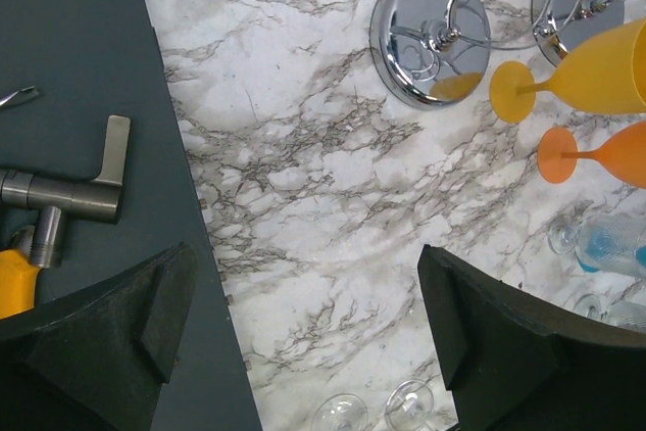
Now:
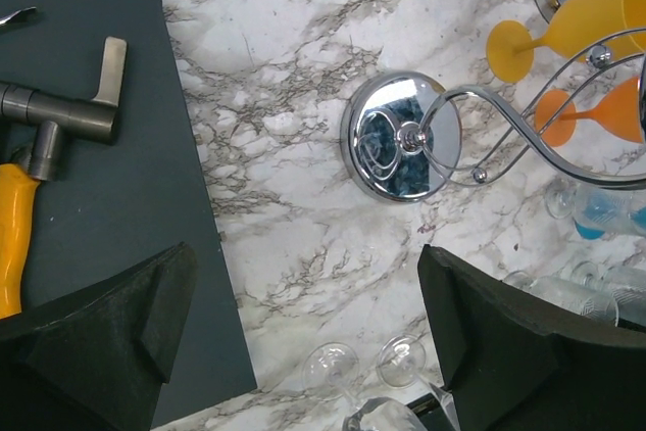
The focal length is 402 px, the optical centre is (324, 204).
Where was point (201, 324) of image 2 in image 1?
[211, 393]
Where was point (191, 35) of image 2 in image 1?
[193, 94]
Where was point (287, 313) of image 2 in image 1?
[295, 368]
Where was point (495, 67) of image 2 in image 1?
[498, 108]
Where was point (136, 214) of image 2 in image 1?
hidden
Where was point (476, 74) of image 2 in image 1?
[479, 116]
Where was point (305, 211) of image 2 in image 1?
[312, 266]
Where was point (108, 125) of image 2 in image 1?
[113, 205]
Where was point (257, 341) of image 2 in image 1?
[266, 399]
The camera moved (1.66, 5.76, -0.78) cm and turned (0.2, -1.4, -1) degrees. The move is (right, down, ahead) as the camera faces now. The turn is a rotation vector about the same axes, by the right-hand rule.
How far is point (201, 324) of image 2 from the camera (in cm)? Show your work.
Match in image 1: (211, 393)
Lens distortion: small
With the camera's turn undone = (211, 393) rotated by (-0.2, 1.4, 1) degrees = (218, 392)
Shift in y = 392 - 324 = 68 px
Pixels from centre = 392 - 204 = 188 px
Depth = (focal length * move down - pixels from centre * move ahead) / shift = (402 * 5.76 - 188 * (-0.78)) / 68 = (2315.52 - (-146.64)) / 68 = 2462.16 / 68 = 36.2 cm
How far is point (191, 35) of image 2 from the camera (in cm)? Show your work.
Match in image 1: (193, 94)
Lens distortion: small
With the camera's turn undone = (193, 94) rotated by (-0.2, 1.4, 1) degrees = (206, 94)
Shift in y = 94 - 35 = 59 px
Pixels from centre = 94 - 204 = -110 px
Depth = (focal length * move down - pixels from centre * move ahead) / shift = (402 * 5.76 - (-110) * (-0.78)) / 59 = (2315.52 - 85.8) / 59 = 2229.72 / 59 = 37.8 cm
